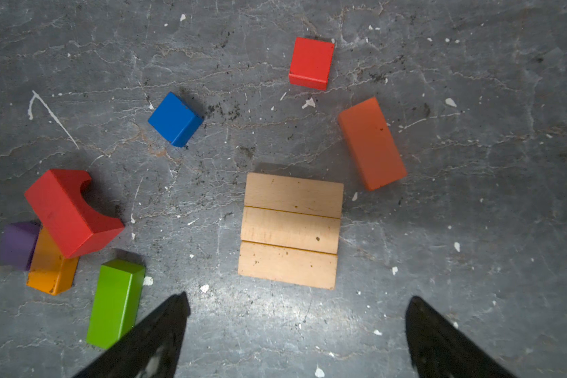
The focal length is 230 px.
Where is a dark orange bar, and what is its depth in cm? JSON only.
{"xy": [372, 143], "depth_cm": 16.9}
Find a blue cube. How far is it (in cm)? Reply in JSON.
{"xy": [175, 118], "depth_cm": 18.2}
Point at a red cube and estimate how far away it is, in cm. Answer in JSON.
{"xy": [311, 62], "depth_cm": 17.4}
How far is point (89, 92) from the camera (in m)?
0.206
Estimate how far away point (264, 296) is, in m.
0.187
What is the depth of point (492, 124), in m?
0.176
